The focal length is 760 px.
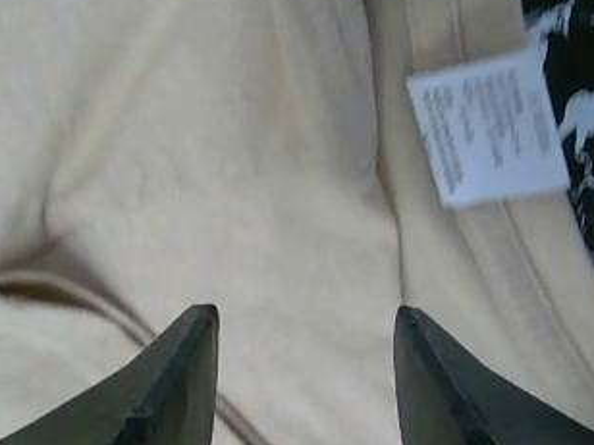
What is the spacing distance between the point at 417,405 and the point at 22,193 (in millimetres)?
148

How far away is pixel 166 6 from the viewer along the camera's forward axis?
0.186 m

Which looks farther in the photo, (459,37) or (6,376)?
(6,376)

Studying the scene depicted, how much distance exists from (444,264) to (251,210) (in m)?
0.052

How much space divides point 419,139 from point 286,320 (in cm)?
6.3

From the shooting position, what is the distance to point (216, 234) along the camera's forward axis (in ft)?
0.669

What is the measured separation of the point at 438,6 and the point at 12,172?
13.1 centimetres

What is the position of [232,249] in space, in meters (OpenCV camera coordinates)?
(-0.017, 0.007, 0.204)

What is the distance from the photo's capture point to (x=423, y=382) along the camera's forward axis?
0.112 meters

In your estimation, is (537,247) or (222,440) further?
(222,440)

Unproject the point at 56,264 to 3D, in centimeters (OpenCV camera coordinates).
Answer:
(-7.1, 1.3, 22.4)

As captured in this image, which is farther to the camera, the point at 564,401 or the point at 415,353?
the point at 564,401

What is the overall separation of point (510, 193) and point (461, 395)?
0.264 ft

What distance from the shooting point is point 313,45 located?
17.4cm

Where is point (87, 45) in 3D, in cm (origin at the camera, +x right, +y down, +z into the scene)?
(-5.4, -4.6, 19.7)

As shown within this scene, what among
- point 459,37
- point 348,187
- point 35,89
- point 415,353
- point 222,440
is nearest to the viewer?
point 415,353

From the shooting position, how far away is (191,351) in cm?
11.9

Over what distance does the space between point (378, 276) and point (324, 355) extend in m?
0.029

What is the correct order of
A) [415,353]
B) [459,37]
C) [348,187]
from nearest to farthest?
[415,353] → [459,37] → [348,187]

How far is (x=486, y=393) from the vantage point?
9.8 centimetres

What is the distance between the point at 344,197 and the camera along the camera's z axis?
0.616 ft

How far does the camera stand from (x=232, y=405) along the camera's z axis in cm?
22.3

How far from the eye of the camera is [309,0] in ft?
0.546
